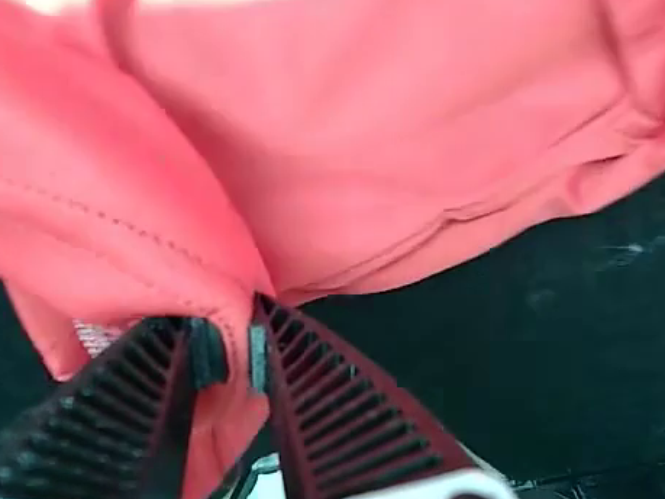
[INFO] the point at (132, 218) or the point at (15, 341) farther away: the point at (15, 341)
[INFO] the point at (580, 256) or the point at (523, 388) farther away: the point at (523, 388)
[INFO] the point at (0, 493) or the point at (289, 348) farther away: the point at (289, 348)
[INFO] the point at (610, 238) depth value: 21.1 cm
